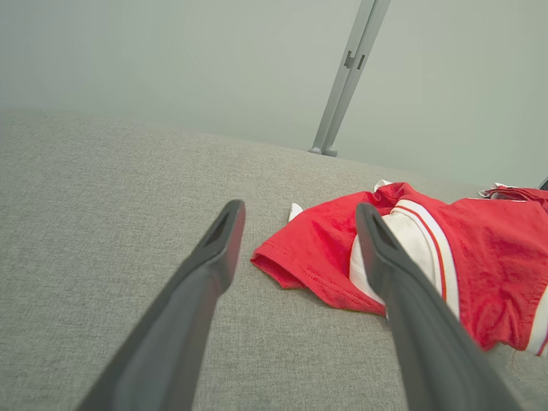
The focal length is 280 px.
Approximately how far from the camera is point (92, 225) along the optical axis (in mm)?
233

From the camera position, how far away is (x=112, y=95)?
24.36 inches

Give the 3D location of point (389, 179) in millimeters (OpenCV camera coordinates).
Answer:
(188, -43, 443)

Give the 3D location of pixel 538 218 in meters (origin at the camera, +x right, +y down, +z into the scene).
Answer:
(0.223, 0.012, 0.216)

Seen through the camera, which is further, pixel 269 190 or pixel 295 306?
pixel 269 190

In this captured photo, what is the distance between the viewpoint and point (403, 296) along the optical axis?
0.217 ft

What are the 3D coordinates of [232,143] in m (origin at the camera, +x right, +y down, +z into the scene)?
(-0.062, -0.092, 0.412)

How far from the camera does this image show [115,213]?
0.813ft

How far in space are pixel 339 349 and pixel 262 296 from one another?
68 mm

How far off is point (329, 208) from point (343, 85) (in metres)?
0.502

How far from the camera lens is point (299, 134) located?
0.739 m

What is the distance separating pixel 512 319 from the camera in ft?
0.599

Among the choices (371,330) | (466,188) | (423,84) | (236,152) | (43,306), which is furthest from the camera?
(423,84)

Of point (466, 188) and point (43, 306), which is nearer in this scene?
point (43, 306)

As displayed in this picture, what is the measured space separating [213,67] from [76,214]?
489mm

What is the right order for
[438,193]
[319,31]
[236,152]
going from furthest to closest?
1. [319,31]
2. [438,193]
3. [236,152]

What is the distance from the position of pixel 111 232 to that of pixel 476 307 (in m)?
0.296

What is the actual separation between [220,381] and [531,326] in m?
0.209

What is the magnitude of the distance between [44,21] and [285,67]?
1.572 feet

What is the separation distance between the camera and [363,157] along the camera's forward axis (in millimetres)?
820

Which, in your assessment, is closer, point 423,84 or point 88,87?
point 88,87

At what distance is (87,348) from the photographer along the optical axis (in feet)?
0.553

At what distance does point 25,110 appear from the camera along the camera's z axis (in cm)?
36.8
